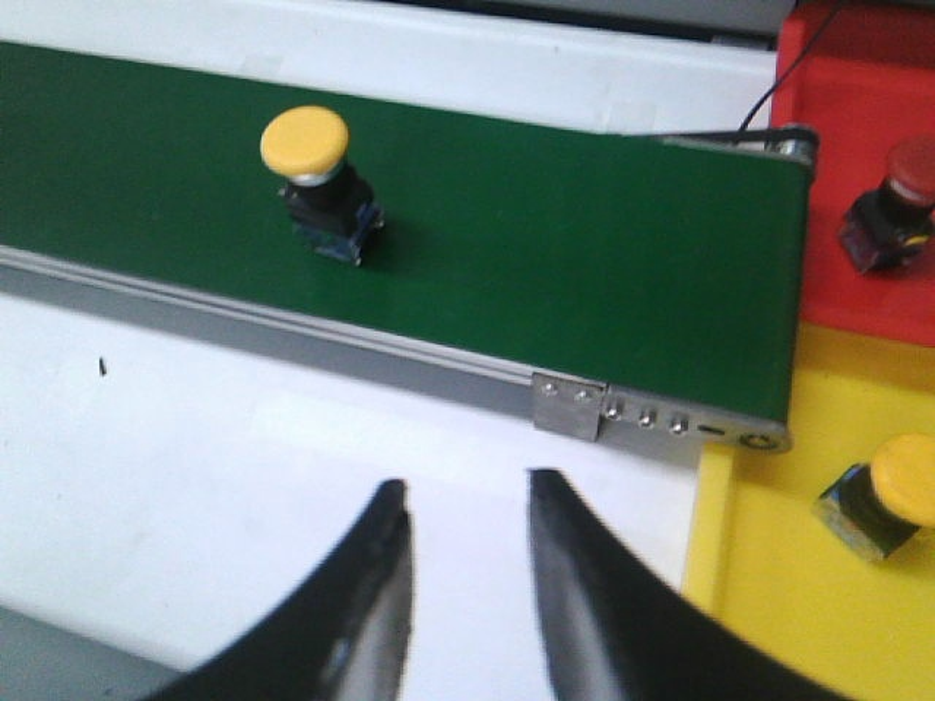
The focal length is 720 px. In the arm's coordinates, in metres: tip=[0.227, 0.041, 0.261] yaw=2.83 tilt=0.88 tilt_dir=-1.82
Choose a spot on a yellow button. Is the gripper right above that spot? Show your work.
Yellow button: at (883, 504)
Where the gripper would land: (523, 671)
Error right in the image ≈ 0.151 m
Error up in the image ≈ 0.054 m
Image right, in the arm's axes = (cos(yaw), sin(yaw)) = (cos(2.83), sin(2.83)) = (-0.952, 0.307)
Image up, in the arm's axes = (-sin(yaw), cos(yaw)) = (-0.307, -0.952)
Move = error right × image right + error up × image up = 0.151 × (-0.952, 0.307) + 0.054 × (-0.307, -0.952) = (-0.160, -0.005) m
Target = tip + move = (0.227, 0.041) + (-0.160, -0.005) = (0.067, 0.036) m
Distance to move = √((-0.160)² + (-0.005)²) = 0.160 m
Lined up (within 0.02 m)? 0.160 ≥ 0.02, so no
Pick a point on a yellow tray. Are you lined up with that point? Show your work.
Yellow tray: at (775, 612)
Where the gripper would land: (523, 671)
Error right in the image ≈ 0.117 m
Error up in the image ≈ 0.022 m
Image right, in the arm's axes = (cos(yaw), sin(yaw)) = (cos(2.83), sin(2.83)) = (-0.952, 0.307)
Image up, in the arm's axes = (-sin(yaw), cos(yaw)) = (-0.307, -0.952)
Move = error right × image right + error up × image up = 0.117 × (-0.952, 0.307) + 0.022 × (-0.307, -0.952) = (-0.118, 0.015) m
Target = tip + move = (0.227, 0.041) + (-0.118, 0.015) = (0.109, 0.056) m
Distance to move = √((-0.118)² + 0.015²) = 0.119 m
Lined up (within 0.02 m)? 0.119 ≥ 0.02, so no
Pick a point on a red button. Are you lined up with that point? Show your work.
Red button: at (894, 203)
Where the gripper would land: (523, 671)
Error right in the image ≈ 0.203 m
Error up in the image ≈ 0.208 m
Image right, in the arm's axes = (cos(yaw), sin(yaw)) = (cos(2.83), sin(2.83)) = (-0.952, 0.307)
Image up, in the arm's axes = (-sin(yaw), cos(yaw)) = (-0.307, -0.952)
Move = error right × image right + error up × image up = 0.203 × (-0.952, 0.307) + 0.208 × (-0.307, -0.952) = (-0.257, -0.136) m
Target = tip + move = (0.227, 0.041) + (-0.257, -0.136) = (-0.030, -0.095) m
Distance to move = √((-0.257)² + (-0.136)²) = 0.291 m
Lined up (within 0.02 m)? 0.291 ≥ 0.02, so no
